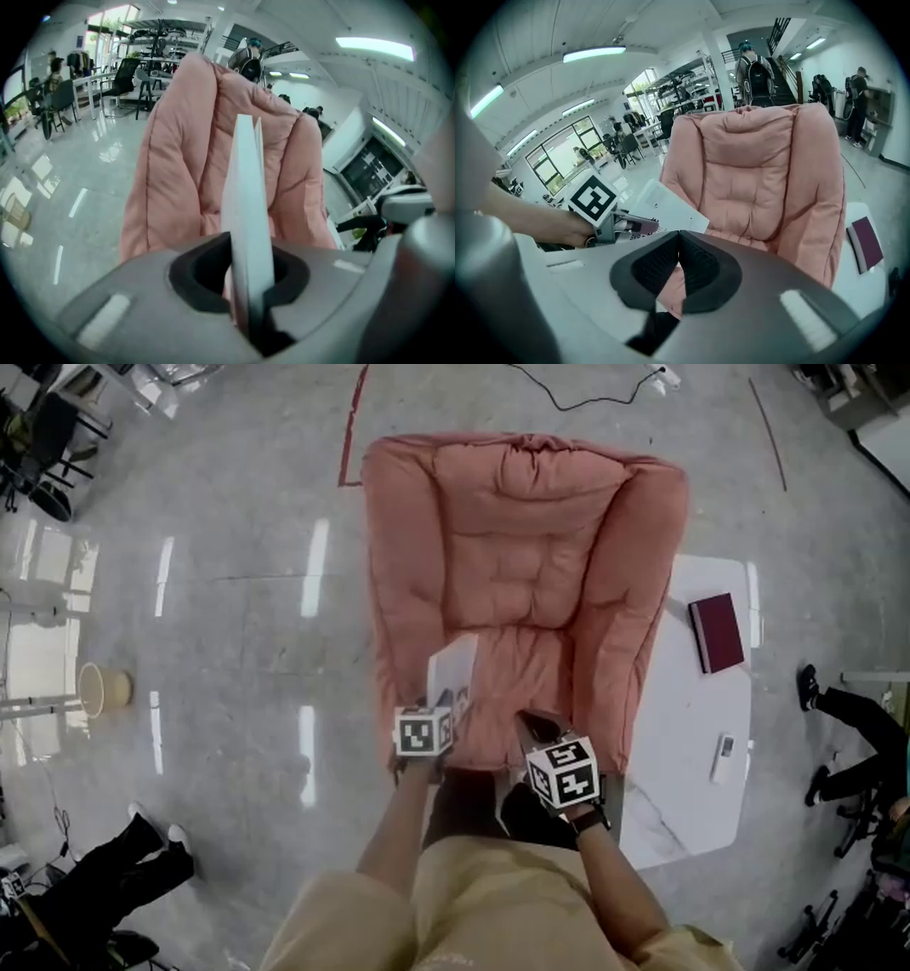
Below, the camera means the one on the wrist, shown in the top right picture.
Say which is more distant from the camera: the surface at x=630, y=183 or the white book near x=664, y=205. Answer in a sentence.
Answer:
I'd go with the surface at x=630, y=183.
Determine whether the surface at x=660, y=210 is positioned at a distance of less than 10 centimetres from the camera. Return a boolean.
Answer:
false
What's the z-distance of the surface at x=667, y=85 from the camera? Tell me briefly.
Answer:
215.6 centimetres or so.
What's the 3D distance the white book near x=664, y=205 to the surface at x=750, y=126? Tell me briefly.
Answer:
About 38.0 centimetres apart.
